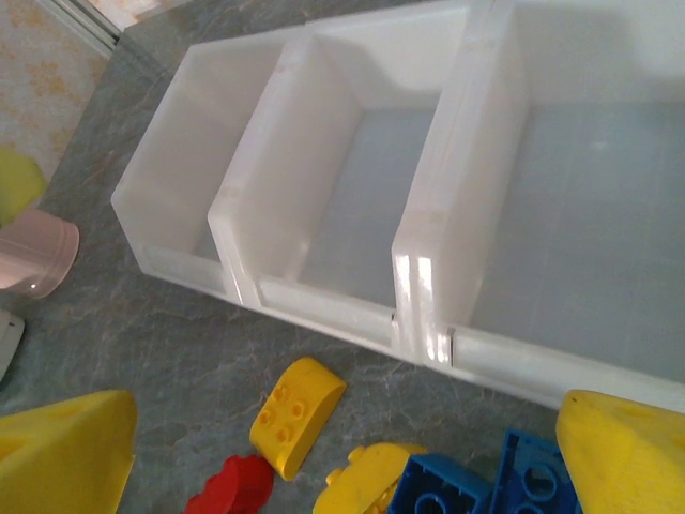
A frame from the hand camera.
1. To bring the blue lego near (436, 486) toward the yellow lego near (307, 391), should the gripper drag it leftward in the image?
yes
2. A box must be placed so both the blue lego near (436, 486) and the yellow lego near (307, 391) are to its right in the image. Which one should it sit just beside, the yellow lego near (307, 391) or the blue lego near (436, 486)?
the yellow lego
